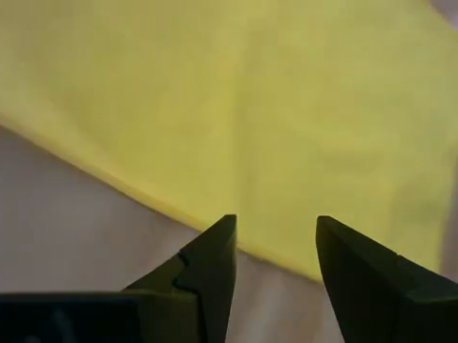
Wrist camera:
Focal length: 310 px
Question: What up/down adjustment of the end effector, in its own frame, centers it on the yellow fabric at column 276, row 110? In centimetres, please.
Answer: Move the gripper 2.3 cm up.

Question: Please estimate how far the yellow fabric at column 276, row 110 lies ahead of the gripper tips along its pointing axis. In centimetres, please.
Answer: Around 12.5 cm forward.

